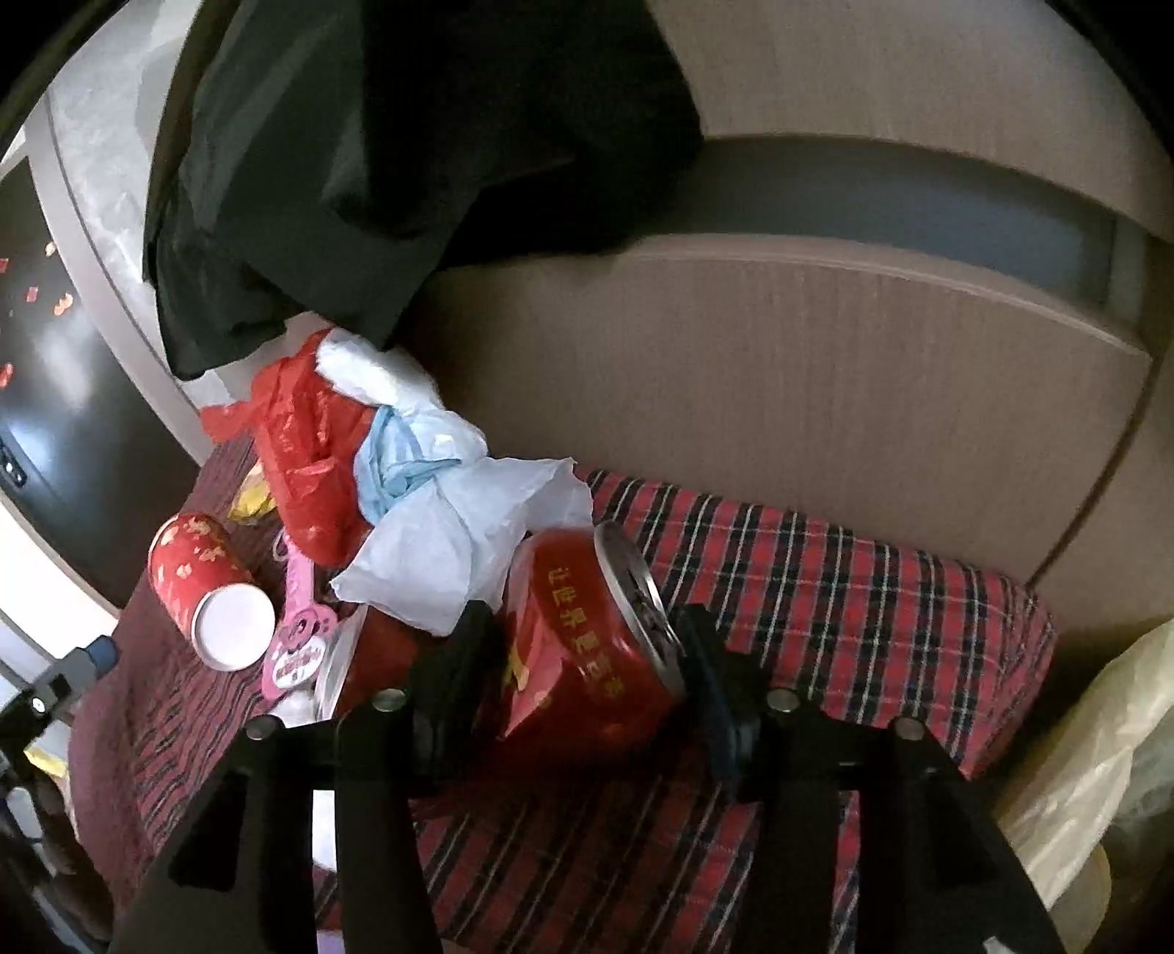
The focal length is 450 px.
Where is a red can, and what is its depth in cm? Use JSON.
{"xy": [593, 680], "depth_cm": 8.2}
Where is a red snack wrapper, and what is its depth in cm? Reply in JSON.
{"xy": [307, 428], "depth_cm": 14.1}
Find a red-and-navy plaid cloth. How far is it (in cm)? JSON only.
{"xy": [642, 862], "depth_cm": 9.3}
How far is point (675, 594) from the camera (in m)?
0.14
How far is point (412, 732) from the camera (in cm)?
7.2
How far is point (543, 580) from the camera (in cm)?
9.6
